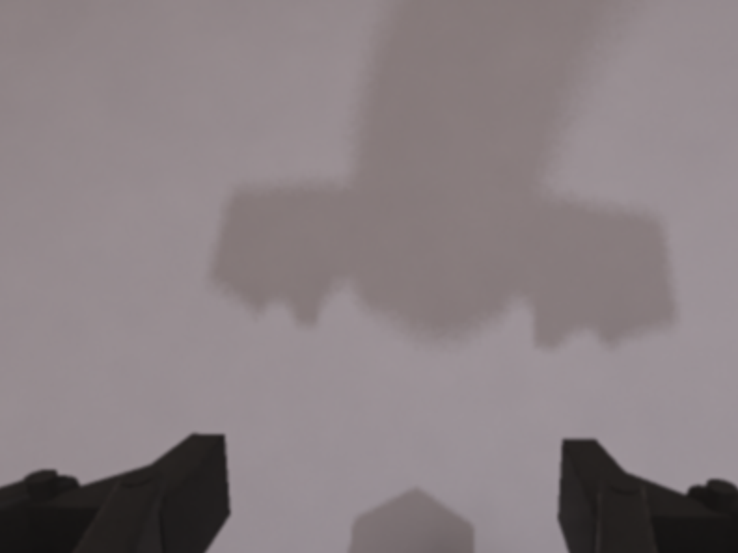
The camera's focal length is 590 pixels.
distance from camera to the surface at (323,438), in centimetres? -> 17.6 centimetres
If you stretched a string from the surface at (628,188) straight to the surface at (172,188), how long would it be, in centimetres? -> 17.8 centimetres
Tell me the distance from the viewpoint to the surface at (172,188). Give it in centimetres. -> 25.3 centimetres
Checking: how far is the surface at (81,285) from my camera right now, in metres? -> 0.231 metres
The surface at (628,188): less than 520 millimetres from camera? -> yes
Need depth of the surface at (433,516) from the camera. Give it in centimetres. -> 15.7 centimetres
